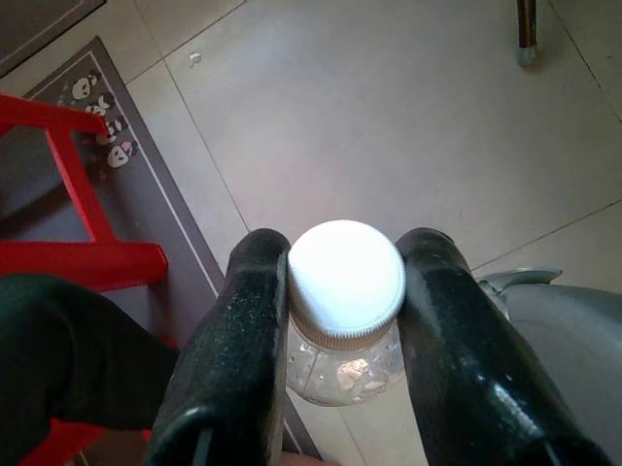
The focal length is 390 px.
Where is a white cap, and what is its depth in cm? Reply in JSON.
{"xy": [346, 281], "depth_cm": 8.4}
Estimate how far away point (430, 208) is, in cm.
64.4
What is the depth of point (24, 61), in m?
0.790
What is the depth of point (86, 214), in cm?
63.9
